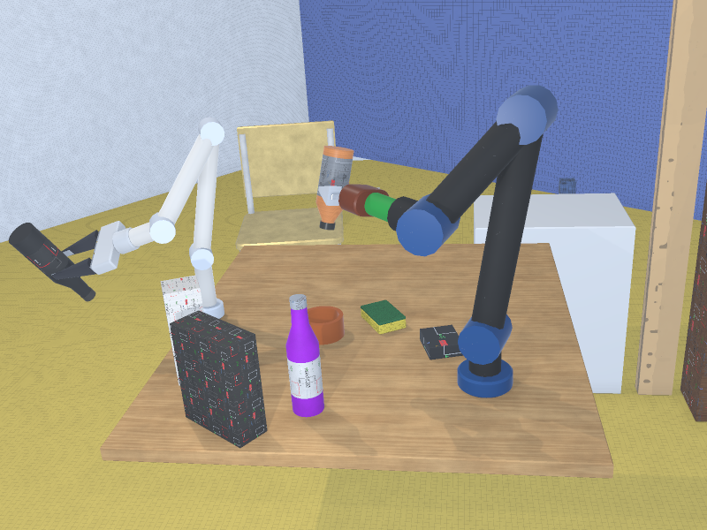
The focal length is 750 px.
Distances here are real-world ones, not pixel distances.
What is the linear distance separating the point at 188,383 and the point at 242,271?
0.716m

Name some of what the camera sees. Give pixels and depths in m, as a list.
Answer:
- bottle (333, 177): 1.410 m
- sponge (383, 316): 1.692 m
- box (440, 342): 1.568 m

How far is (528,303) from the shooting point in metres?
1.774

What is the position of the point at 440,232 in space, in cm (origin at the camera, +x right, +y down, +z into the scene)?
(13.7, -5.1, 119.1)

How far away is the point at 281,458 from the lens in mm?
1305

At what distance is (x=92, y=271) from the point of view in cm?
161.2

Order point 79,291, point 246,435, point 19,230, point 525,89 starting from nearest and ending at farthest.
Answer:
point 525,89
point 246,435
point 19,230
point 79,291

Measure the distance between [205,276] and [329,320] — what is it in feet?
1.006

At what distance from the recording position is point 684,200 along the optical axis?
2399 millimetres

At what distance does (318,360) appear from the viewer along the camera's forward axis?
4.499ft

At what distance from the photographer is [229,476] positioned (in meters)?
2.411

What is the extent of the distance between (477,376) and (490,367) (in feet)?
0.102

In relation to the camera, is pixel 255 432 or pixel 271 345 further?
pixel 271 345

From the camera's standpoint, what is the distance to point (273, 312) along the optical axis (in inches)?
71.36

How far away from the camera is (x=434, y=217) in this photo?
1.185 m

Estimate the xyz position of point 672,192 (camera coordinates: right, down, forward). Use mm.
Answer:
(1011, -231, 2394)

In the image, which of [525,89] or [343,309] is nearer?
[525,89]

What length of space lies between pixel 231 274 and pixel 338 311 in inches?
18.52
